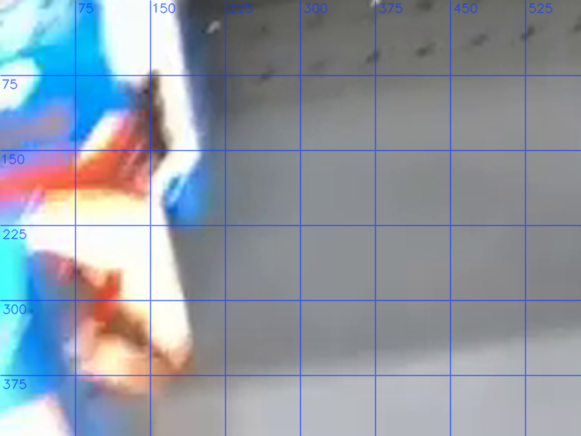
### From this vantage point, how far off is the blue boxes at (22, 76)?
About 0.259 m.

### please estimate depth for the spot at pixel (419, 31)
About 0.458 m.

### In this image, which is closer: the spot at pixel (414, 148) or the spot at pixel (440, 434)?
The spot at pixel (440, 434).

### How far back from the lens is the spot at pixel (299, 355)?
About 0.362 m.

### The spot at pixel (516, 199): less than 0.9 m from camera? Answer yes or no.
Yes.

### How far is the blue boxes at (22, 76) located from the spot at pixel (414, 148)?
About 0.223 m.

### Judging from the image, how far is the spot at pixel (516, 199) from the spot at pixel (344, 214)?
About 0.071 m.

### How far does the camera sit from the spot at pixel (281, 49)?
About 0.454 m.

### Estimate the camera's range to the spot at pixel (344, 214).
About 0.415 m.

